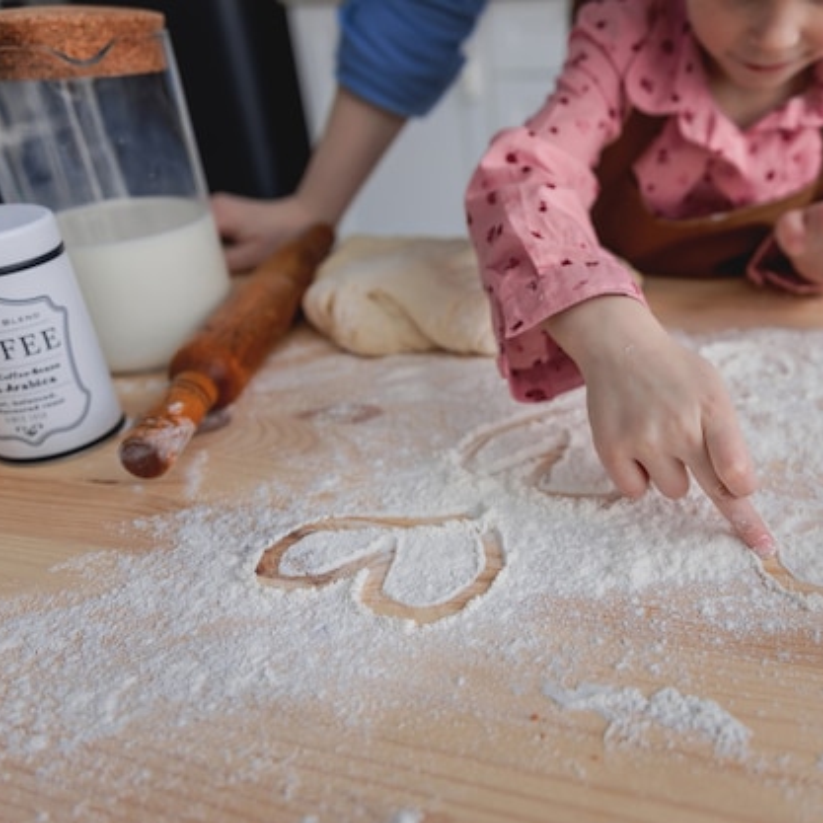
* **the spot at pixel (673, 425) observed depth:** 55.0 cm
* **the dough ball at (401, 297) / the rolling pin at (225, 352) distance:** 13.3 cm
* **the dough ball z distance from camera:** 76.0 cm
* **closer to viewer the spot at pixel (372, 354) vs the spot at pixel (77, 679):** the spot at pixel (77, 679)
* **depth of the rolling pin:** 69.2 cm
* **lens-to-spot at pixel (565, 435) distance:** 65.1 cm
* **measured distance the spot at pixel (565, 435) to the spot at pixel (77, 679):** 30.1 cm
